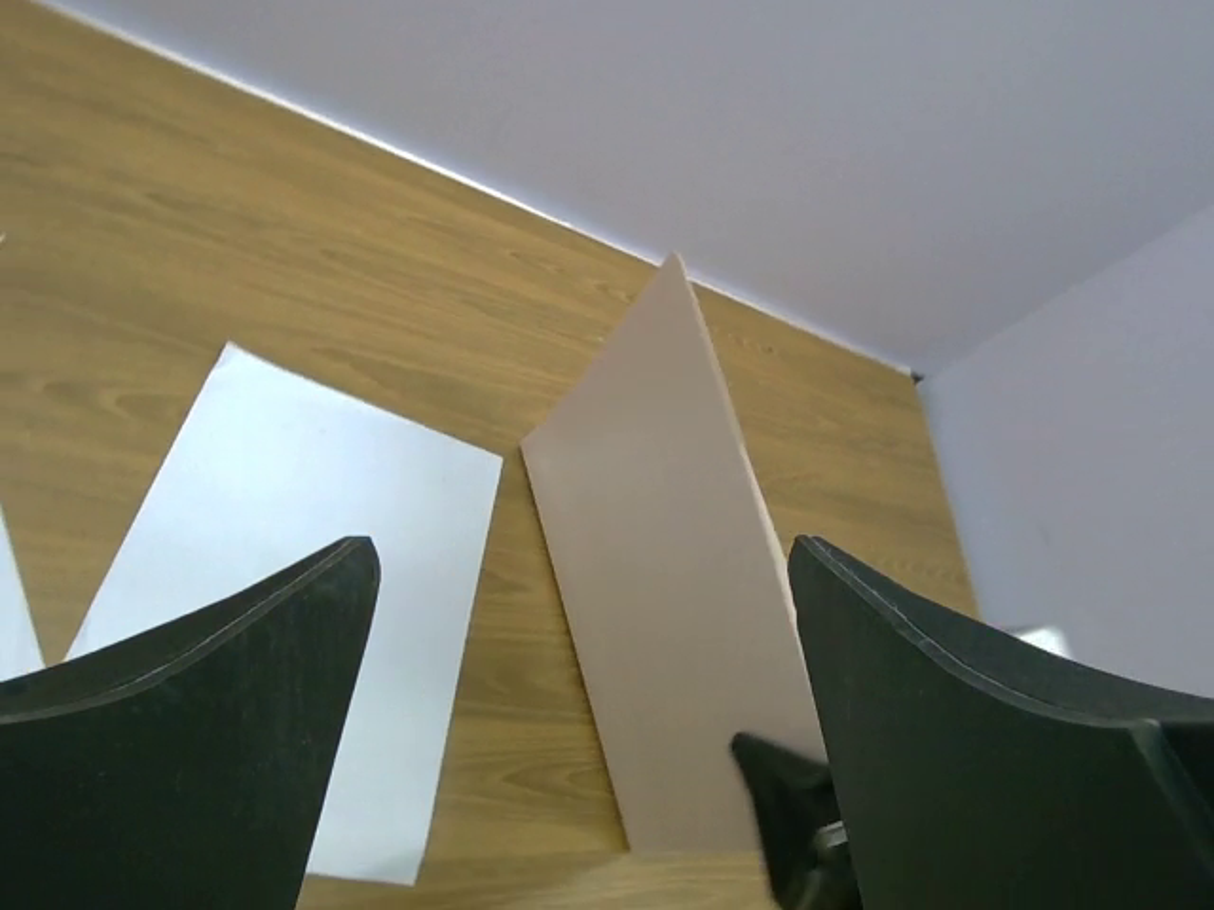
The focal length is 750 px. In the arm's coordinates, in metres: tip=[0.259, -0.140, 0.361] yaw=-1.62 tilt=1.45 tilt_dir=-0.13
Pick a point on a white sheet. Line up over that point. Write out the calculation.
White sheet: at (279, 465)
Where the gripper would land: (256, 781)
Gap right in the image ~ -0.029 m, ignoring height (the point only appears right of the landing spot because of the viewpoint)
Gap up in the image ~ 0.190 m
Image right, in the arm's axes = (cos(yaw), sin(yaw)) = (cos(-1.62), sin(-1.62)) = (-0.049, -0.999)
Image up, in the arm's axes = (-sin(yaw), cos(yaw)) = (0.999, -0.049)
Move = gap right * image right + gap up * image up = -0.029 * (-0.049, -0.999) + 0.190 * (0.999, -0.049) = (0.191, 0.020) m
Goal = tip + move = (0.259, -0.140) + (0.191, 0.020) = (0.450, -0.120) m
Length of the move = sqrt(0.191**2 + 0.020**2) = 0.192 m
Lined up already (within 0.02 m)? 0.192 >= 0.02, so no
